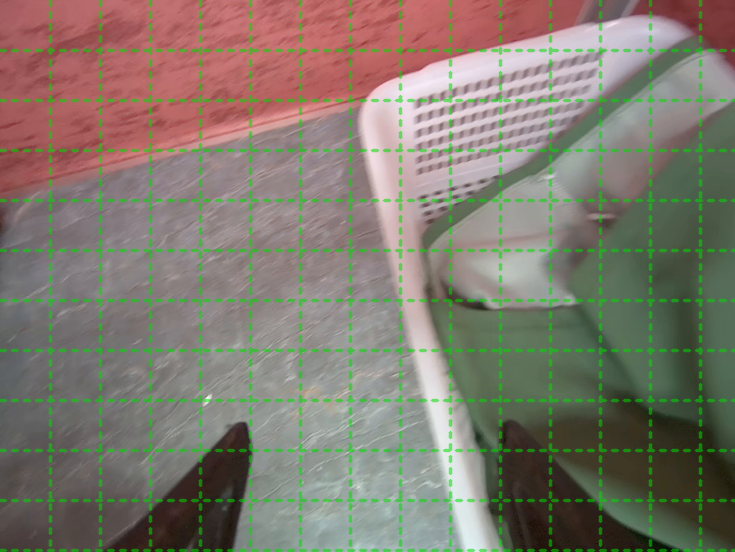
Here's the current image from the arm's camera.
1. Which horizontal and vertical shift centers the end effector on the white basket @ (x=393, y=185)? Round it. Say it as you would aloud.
two centimetres right / three centimetres up
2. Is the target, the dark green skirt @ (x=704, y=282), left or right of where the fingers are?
right
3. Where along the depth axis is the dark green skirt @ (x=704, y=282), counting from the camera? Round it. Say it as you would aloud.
twenty centimetres
